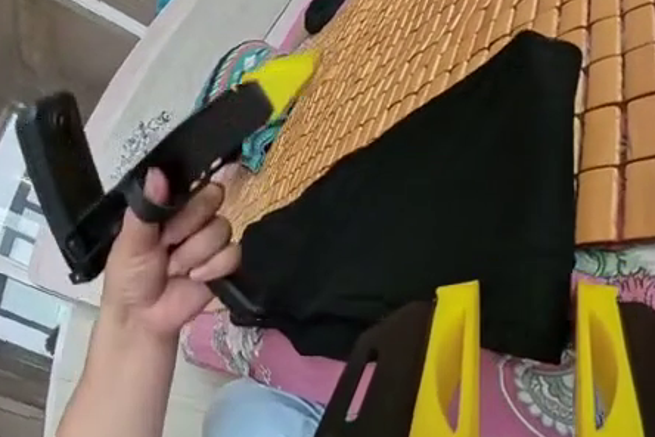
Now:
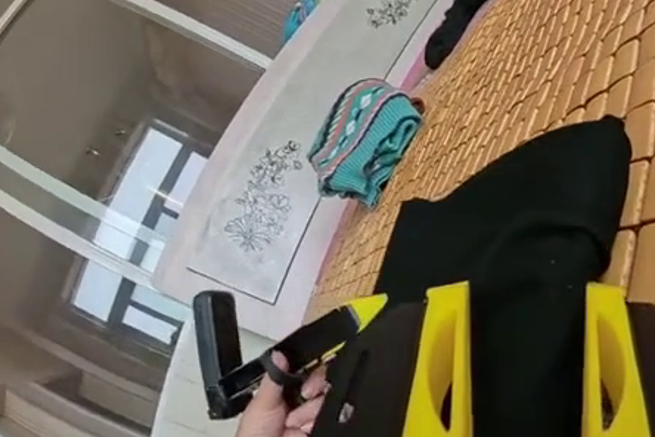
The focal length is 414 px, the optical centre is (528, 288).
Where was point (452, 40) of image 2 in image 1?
[336, 3]
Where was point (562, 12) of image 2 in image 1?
out of view
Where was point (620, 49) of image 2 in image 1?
[520, 2]
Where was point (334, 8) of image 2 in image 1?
out of view
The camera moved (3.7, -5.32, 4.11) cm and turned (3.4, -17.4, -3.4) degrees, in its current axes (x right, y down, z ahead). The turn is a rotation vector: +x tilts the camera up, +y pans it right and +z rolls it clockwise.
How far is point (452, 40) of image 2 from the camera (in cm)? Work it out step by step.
Same point in image 1: (336, 3)
Lens distortion: too large to triangulate
Depth by eye: about 117.0 cm
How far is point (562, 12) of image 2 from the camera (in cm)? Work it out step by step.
Same point in image 1: out of view, so can't triangulate
Depth by eye: about 46.2 cm
